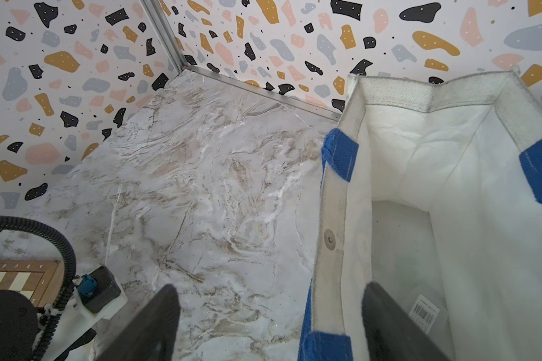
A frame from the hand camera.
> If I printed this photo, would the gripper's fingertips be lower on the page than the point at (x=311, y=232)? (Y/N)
Y
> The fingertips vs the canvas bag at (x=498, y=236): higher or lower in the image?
lower
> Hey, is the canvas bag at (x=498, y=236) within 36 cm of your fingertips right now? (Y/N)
Y
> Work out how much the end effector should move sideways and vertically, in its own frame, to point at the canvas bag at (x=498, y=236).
right: 20.4 cm / down: 8.3 cm
